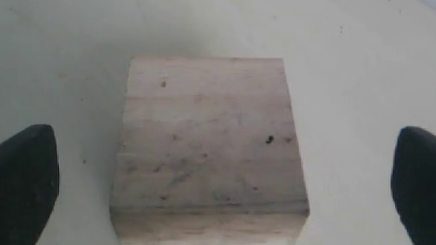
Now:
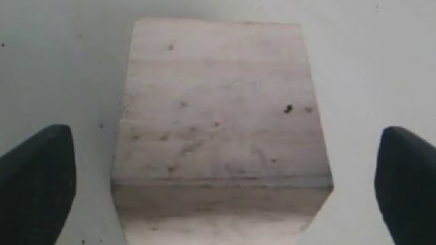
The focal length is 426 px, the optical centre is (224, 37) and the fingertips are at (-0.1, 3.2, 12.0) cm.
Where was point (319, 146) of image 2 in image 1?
[297, 174]
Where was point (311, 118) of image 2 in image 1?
[290, 147]
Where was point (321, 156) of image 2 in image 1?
[298, 183]
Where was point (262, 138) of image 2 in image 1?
[245, 167]
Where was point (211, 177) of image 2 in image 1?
[199, 204]
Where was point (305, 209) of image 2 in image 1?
[286, 231]
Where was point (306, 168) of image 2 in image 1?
[285, 194]
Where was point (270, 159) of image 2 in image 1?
[252, 187]
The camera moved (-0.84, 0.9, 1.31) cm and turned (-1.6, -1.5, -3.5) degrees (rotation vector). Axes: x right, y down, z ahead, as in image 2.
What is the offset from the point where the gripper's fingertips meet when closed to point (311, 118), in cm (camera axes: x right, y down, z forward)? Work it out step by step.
Same point in image 1: (290, 147)
Lens distortion: small
With the camera's turn undone = (290, 147) rotated by (1.6, 1.5, 3.5) degrees = (294, 139)
Parallax in y = 139 − 118 = 21 px
Pixels from centre = 139 − 37 = 102 px
Depth = (focal length × move down − pixels from centre × move ahead) / parallax = (426 × 0.9 − 102 × 1.31) / 21 = (383.4 − 133.62) / 21 = 249.78 / 21 = 11.9 cm
Right of the camera = (x − centre x) × depth / focal length = (311 − 224) × 11.9 / 426 = 2.4 cm
Down from the camera = (y − centre y) × depth / focal length = (118 − 37) × 11.9 / 426 = 2.3 cm
From the fingertips = (right, down, depth) − fingertips = (2.4, 2.3, 11.9) − (-0.1, 3.2, 12.0) = (2.5, -0.9, -0.1) cm
Between the fingers? maybe
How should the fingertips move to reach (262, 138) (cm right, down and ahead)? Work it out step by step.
Same point in image 1: (245, 167)
Lens distortion: small
With the camera's turn undone = (245, 167) rotated by (1.6, 1.5, 3.5) degrees = (248, 156)
Parallax in y = 156 − 138 = 18 px
Pixels from centre = 156 − 37 = 119 px
Depth = (focal length × move down − pixels from centre × move ahead) / parallax = (426 × 0.9 − 119 × 1.31) / 18 = (383.4 − 155.89) / 18 = 227.51 / 18 = 12.6 cm
Right of the camera = (x − centre x) × depth / focal length = (262 − 224) × 12.6 / 426 = 1.1 cm
Down from the camera = (y − centre y) × depth / focal length = (138 − 37) × 12.6 / 426 = 3.0 cm
From the fingertips = (right, down, depth) − fingertips = (1.1, 3.0, 12.6) − (-0.1, 3.2, 12.0) = (1.2, -0.2, 0.6) cm
Between the fingers? maybe
